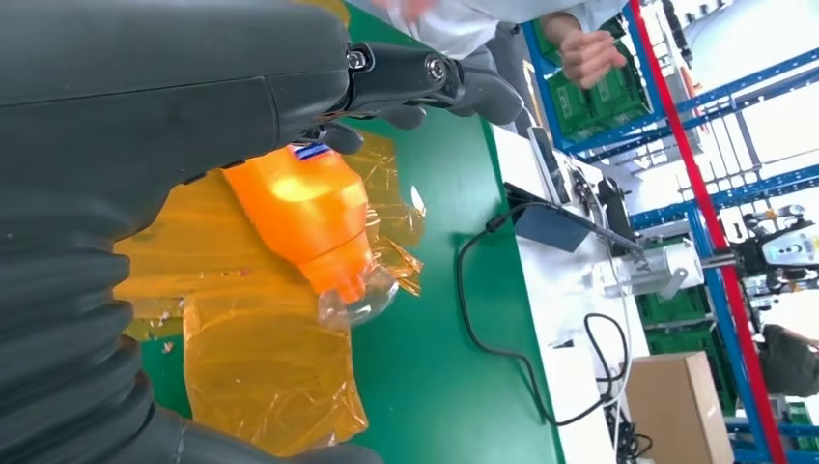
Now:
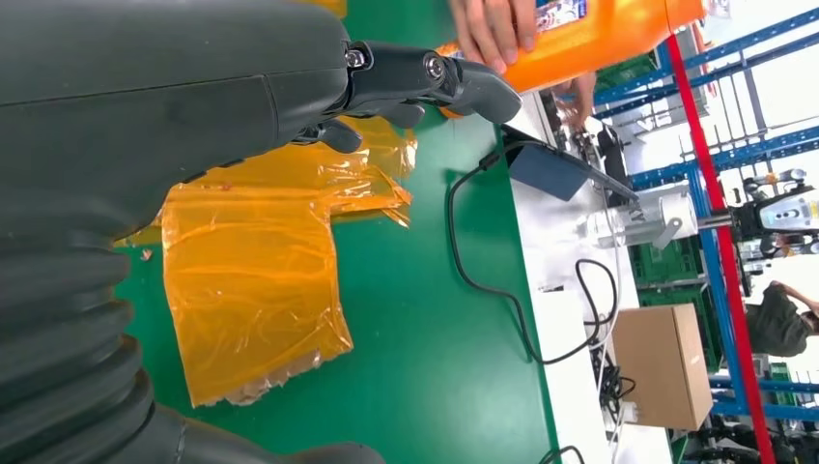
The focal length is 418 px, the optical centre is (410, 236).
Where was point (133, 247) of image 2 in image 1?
[155, 340]
